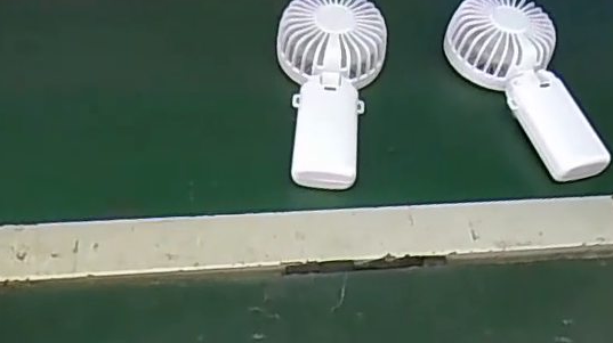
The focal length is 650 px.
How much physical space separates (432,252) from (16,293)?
0.842ft

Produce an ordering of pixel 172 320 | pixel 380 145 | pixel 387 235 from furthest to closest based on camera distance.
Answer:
pixel 380 145 > pixel 387 235 > pixel 172 320

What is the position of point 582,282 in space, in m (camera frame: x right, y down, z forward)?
(0.181, 0.072, 0.423)

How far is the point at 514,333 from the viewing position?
0.401 meters

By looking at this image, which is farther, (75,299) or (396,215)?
(396,215)

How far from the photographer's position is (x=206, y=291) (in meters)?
0.401

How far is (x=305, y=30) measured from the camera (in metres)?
0.510

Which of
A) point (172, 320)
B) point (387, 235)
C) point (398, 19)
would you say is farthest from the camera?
point (398, 19)

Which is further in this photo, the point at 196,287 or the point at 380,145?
the point at 380,145

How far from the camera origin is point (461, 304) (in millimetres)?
414

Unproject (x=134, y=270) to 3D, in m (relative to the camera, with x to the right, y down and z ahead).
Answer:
(-0.106, 0.061, 0.405)

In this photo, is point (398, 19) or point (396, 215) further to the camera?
point (398, 19)

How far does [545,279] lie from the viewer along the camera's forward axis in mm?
424

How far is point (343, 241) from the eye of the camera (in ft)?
1.392

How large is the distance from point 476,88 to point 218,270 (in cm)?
26.7

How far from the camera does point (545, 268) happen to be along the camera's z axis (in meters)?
0.431

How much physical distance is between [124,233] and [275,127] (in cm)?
13.0

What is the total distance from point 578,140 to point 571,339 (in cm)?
15.6

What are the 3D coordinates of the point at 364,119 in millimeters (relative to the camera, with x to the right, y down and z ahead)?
(44, -40, 495)

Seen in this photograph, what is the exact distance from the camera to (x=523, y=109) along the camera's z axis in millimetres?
499

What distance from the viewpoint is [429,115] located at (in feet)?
1.700

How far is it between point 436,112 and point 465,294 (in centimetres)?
16.4

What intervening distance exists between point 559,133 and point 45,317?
373 millimetres
